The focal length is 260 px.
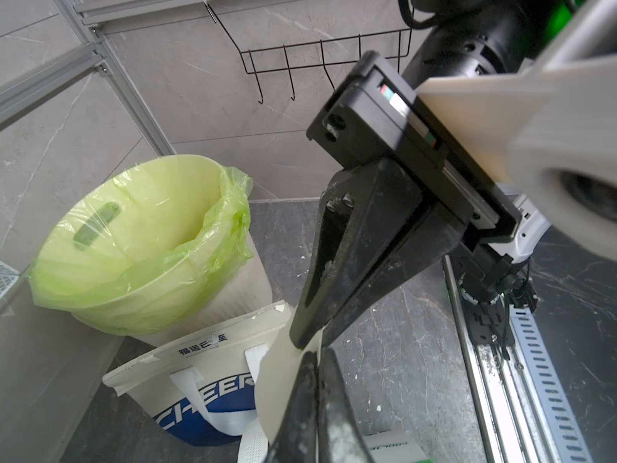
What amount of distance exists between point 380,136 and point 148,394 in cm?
35.2

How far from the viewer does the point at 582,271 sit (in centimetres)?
50.4

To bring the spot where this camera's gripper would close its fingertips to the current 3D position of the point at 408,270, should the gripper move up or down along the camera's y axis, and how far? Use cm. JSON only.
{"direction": "up", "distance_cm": 3.2}

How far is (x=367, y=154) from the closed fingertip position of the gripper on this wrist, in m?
0.08

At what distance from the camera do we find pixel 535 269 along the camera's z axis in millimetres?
523

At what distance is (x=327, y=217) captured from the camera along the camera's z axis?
142mm

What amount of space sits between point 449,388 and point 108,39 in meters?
0.94

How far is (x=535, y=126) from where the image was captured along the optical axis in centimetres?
4.9

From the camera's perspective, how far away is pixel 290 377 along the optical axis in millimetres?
111

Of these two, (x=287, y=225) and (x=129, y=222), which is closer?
(x=129, y=222)

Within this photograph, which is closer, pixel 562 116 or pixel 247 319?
pixel 562 116

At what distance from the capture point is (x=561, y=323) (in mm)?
459

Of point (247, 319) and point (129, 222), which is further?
point (129, 222)

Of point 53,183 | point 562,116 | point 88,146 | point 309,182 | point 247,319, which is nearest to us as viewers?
point 562,116

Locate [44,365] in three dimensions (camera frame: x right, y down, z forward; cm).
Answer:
(-47.0, 22.3, 49.1)

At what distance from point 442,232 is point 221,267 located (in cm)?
30.5

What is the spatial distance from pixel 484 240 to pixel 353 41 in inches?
20.48

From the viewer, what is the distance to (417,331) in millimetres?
499

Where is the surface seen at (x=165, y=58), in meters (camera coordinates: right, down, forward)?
(-0.321, -0.365, 0.581)

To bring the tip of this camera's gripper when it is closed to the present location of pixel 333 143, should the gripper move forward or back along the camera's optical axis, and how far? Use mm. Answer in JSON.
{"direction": "forward", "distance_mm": 20}

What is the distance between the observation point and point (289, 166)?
758 mm

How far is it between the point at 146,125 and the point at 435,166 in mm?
785

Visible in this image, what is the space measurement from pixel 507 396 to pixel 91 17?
1.00 meters

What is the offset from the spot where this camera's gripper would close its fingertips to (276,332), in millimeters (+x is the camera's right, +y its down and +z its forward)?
(-40, 61, 207)

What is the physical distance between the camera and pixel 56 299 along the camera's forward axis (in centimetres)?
29.4

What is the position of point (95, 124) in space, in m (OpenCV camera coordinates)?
(-0.464, -0.220, 0.576)

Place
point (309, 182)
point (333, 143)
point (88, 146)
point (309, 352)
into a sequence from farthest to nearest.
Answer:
point (309, 182) > point (88, 146) > point (333, 143) > point (309, 352)
